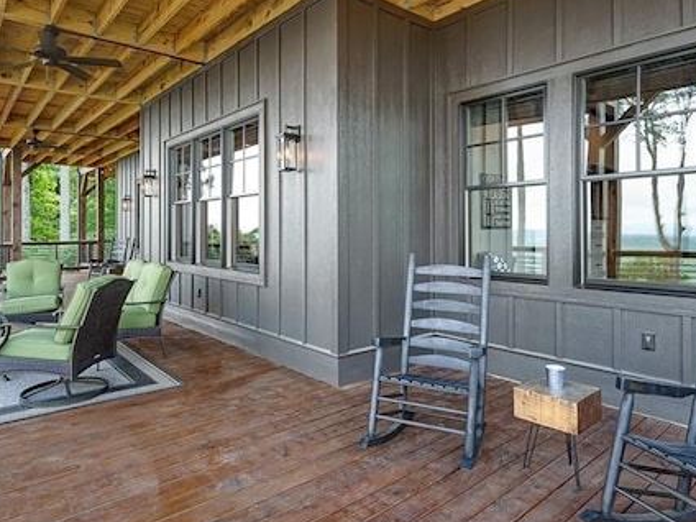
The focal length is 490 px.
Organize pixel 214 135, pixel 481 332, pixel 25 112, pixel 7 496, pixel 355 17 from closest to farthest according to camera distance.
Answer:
pixel 7 496 < pixel 481 332 < pixel 355 17 < pixel 214 135 < pixel 25 112

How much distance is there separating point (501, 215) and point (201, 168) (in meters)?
3.93

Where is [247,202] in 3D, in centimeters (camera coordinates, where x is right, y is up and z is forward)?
(-113, 66, 544)

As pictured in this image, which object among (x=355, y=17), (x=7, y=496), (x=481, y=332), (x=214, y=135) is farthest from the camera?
(x=214, y=135)

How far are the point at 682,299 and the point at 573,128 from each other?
1471mm

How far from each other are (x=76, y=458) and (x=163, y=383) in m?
1.36

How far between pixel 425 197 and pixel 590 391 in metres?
2.51

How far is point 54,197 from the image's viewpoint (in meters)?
20.5

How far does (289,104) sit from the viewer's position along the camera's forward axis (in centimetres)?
456

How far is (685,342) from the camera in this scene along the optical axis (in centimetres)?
336

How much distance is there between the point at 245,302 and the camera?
532 centimetres

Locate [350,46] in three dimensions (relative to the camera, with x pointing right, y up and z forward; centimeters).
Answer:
(2, 184, 408)

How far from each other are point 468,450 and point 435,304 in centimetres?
92

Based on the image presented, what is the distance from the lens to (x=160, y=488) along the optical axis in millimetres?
2506

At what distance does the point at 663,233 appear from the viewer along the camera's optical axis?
3550 mm

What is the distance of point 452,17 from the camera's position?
459 centimetres

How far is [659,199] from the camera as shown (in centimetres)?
356

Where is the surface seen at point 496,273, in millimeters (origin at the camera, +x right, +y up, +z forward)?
(1338, -101, 4465)

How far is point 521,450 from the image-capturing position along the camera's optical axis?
2.96m

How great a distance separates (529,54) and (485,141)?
0.84 meters

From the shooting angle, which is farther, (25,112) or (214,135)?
(25,112)

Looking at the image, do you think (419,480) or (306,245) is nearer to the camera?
(419,480)

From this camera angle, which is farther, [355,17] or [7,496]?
[355,17]
